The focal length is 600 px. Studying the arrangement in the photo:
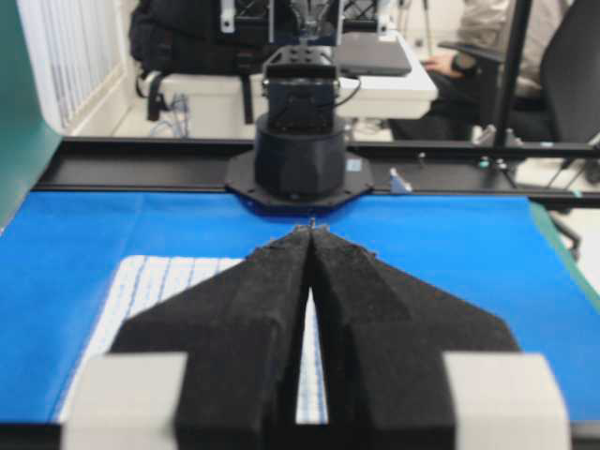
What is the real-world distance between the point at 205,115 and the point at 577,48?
99.4cm

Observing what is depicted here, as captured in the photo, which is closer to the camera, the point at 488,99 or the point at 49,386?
the point at 49,386

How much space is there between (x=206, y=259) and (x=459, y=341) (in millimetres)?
634

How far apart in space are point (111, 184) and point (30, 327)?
781mm

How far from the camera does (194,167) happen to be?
2.916 feet

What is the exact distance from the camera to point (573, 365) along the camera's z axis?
92 millimetres

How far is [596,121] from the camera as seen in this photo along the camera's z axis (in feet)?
4.831

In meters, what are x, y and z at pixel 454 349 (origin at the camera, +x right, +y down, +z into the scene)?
(0.017, 0.014, 0.062)

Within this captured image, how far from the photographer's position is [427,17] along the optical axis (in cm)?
307.3

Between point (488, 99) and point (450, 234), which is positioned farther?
point (488, 99)

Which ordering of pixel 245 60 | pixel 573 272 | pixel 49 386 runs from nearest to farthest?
pixel 49 386 → pixel 573 272 → pixel 245 60

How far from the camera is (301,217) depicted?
77.1cm

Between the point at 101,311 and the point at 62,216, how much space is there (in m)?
0.714

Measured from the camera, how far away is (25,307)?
9.9 centimetres

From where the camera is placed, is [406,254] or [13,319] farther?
[406,254]

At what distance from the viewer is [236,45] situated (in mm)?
1451

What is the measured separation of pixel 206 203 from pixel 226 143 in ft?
0.472

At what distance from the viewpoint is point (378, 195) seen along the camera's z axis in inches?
32.01

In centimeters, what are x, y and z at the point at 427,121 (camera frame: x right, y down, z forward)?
(45.1, -31.9, 194.5)

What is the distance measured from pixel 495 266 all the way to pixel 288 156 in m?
0.638

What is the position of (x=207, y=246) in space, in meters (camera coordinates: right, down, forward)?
(-0.099, 0.033, 0.712)

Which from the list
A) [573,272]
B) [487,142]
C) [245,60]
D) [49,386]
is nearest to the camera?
[49,386]

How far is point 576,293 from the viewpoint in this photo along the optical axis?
0.344ft
